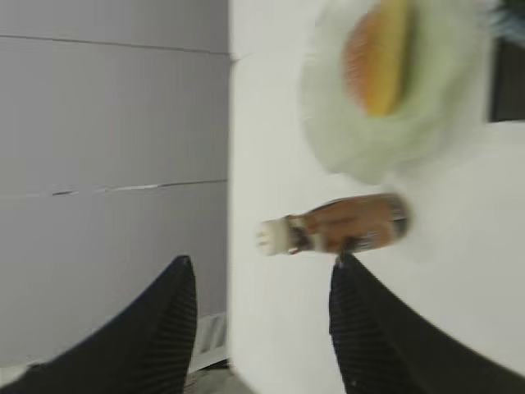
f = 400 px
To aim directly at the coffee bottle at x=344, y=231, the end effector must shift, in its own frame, down.
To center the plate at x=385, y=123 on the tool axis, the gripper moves 141 millimetres to the right and 50 millimetres down.
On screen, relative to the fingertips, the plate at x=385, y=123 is higher.
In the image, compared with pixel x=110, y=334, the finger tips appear higher.
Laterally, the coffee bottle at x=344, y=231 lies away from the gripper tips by 86 millimetres to the right.
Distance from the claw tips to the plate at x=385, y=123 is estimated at 352 millimetres.
